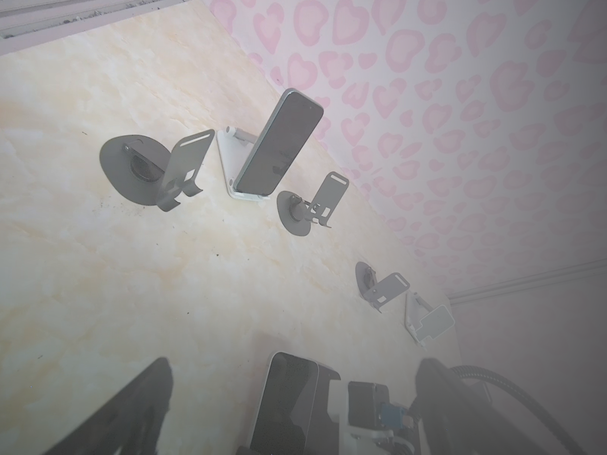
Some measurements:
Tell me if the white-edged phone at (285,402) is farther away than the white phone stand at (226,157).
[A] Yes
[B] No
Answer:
B
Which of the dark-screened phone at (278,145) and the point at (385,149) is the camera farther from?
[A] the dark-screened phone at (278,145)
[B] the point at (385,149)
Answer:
B
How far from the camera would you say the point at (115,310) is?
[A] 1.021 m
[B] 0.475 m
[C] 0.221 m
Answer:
C
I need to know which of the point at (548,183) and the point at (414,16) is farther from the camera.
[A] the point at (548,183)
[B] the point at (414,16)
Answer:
A
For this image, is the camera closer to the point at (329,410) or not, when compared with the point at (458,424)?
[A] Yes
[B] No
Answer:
B
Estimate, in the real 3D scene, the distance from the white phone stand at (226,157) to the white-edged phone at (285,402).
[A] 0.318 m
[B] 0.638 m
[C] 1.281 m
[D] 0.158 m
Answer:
A
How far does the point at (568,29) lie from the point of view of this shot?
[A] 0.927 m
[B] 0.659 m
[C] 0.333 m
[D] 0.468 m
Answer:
D
